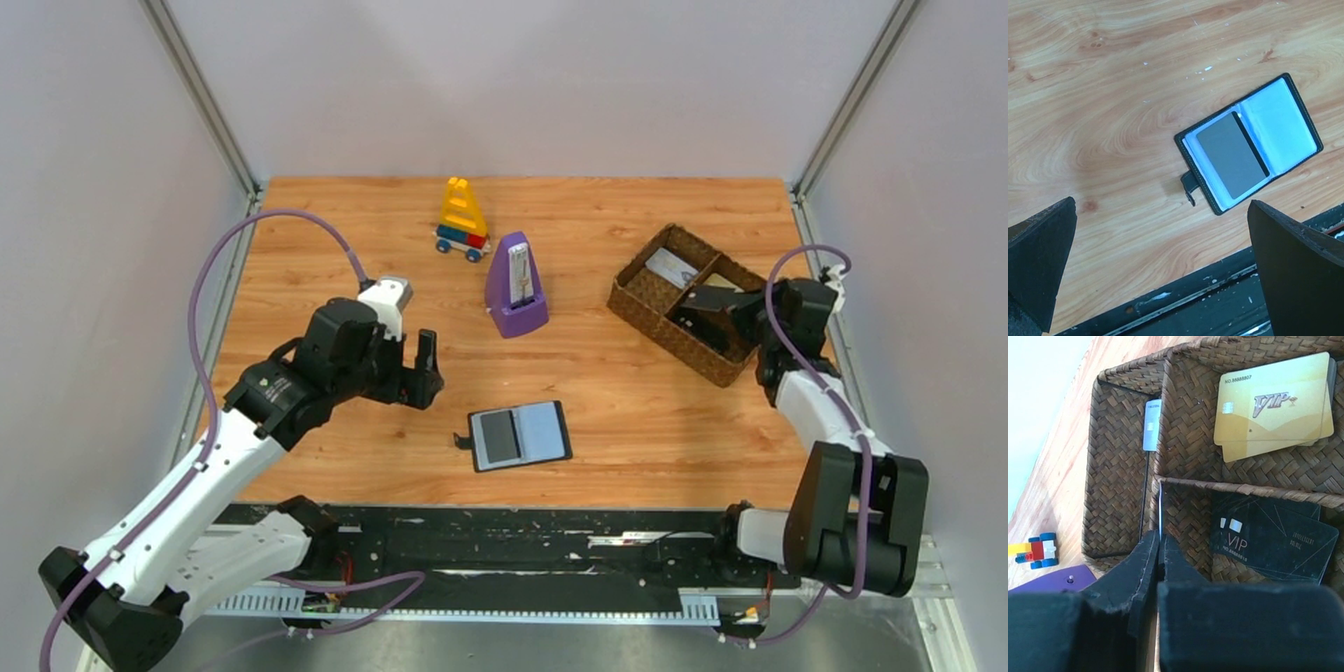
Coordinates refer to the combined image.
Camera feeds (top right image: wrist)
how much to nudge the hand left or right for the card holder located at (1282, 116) For the card holder located at (1282, 116): 13.7 cm right.
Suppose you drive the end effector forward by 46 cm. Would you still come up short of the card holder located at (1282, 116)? No.
